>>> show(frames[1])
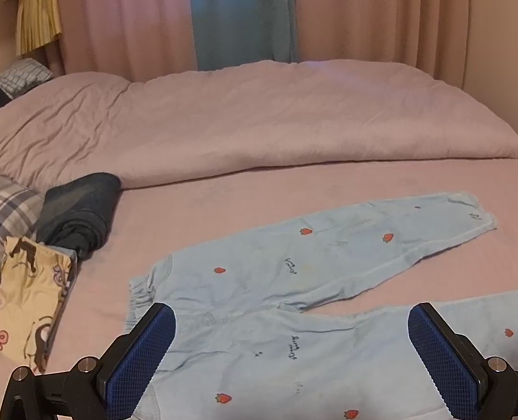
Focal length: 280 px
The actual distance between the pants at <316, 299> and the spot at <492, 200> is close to 0.472 metres.
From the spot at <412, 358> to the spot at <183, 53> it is 1.422 metres.
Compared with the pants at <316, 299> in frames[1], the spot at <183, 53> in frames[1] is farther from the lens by 0.814 metres.
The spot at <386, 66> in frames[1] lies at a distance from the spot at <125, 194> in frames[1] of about 1.115 metres.
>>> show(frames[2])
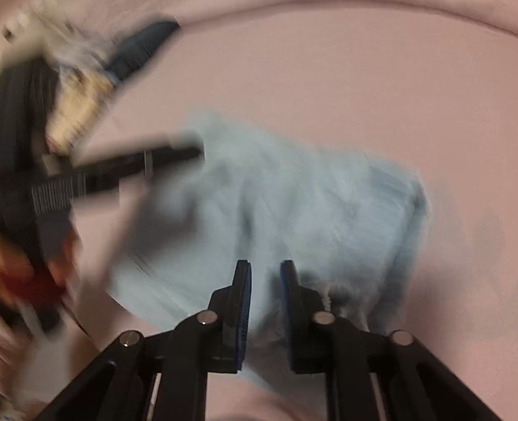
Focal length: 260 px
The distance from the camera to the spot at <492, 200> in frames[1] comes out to 0.461 metres.
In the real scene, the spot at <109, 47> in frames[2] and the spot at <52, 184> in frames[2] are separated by 0.813 metres, point to point.
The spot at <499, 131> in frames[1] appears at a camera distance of 0.565 metres.
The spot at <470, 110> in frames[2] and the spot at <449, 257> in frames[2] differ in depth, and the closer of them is the spot at <449, 257> in frames[2].
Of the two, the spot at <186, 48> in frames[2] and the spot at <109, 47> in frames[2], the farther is the spot at <109, 47> in frames[2].
